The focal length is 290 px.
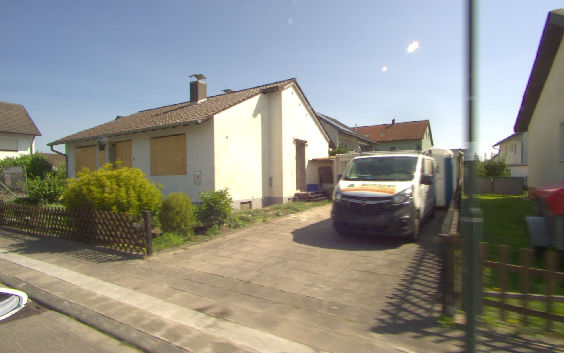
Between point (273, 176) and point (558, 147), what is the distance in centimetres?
1123

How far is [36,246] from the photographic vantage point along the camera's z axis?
6.41m

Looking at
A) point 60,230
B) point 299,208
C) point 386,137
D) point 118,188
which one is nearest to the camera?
point 118,188

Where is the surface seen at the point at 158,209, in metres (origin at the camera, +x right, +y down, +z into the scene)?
(-3.10, 0.66, 7.22)

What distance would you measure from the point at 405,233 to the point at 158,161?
35.0ft

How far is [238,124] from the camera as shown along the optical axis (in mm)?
12022

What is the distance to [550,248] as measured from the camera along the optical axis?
4.23 metres

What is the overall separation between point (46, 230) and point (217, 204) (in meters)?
4.94

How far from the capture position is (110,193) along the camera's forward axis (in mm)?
6433

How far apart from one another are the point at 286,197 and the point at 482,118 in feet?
38.8

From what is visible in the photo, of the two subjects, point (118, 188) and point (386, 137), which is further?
point (386, 137)

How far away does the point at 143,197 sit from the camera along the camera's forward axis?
22.4ft

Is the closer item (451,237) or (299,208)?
(451,237)

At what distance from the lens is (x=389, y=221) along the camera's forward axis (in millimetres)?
5726

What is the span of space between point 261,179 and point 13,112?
39.9 metres

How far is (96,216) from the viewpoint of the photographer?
625 cm

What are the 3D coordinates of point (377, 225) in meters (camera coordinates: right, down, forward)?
(1.92, 0.84, 5.84)

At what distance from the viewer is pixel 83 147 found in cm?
1733

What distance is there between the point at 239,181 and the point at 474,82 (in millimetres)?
10414

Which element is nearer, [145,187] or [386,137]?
[145,187]

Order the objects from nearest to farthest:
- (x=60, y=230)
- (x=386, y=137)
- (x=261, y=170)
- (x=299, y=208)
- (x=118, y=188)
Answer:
(x=118, y=188) → (x=60, y=230) → (x=299, y=208) → (x=261, y=170) → (x=386, y=137)

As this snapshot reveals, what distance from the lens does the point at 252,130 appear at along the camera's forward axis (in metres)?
12.9

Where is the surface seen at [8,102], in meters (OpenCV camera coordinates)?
(-34.80, -9.67, 36.65)
